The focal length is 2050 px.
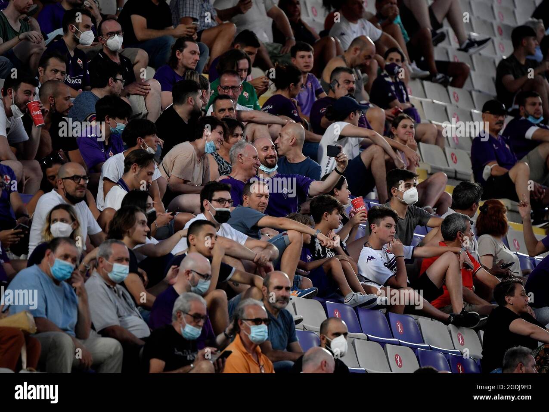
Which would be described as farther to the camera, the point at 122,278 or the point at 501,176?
the point at 501,176

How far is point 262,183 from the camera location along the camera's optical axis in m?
14.0

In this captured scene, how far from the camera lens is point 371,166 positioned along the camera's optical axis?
1745 cm

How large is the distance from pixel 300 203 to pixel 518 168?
4.22 meters

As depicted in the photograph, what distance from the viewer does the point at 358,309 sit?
556 inches

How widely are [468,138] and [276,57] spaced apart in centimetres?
333

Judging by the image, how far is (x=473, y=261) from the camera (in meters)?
16.3

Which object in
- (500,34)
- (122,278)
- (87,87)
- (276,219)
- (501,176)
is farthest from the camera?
(500,34)

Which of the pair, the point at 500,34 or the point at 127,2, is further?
the point at 500,34

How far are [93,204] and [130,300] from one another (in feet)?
6.02

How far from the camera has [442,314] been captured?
15.1 meters

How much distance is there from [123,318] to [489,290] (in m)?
5.92

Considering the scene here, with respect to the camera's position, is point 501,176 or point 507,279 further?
point 501,176

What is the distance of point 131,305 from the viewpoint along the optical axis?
448 inches

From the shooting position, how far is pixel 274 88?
20.9 metres

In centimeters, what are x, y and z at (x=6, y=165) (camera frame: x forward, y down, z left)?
(1295, -25, 170)

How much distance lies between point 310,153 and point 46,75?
3.49 metres

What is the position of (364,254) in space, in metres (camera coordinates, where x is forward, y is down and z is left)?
(15.20, 0.36, -0.67)

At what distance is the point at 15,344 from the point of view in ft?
31.5

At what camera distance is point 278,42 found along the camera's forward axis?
21.8 metres

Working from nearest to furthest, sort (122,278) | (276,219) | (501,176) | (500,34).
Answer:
(122,278)
(276,219)
(501,176)
(500,34)

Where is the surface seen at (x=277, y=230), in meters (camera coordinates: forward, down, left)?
(14.46, 0.17, -0.02)

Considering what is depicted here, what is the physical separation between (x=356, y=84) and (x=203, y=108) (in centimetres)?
453
